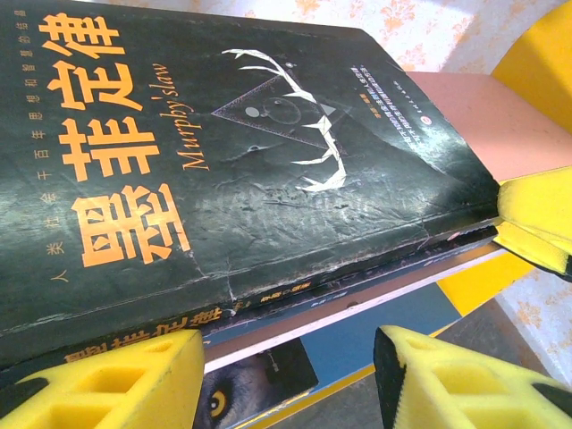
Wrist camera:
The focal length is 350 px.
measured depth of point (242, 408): 32 cm.
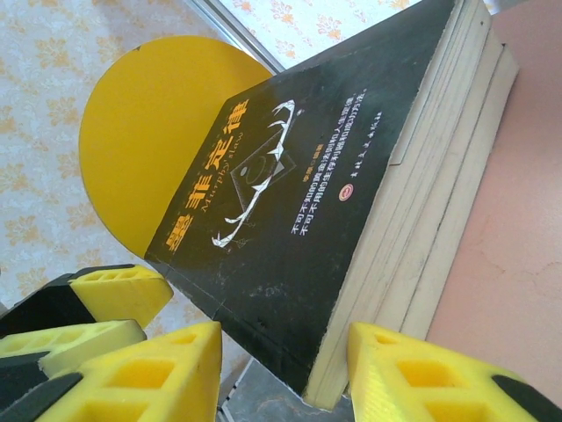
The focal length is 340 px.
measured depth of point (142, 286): 21 cm.
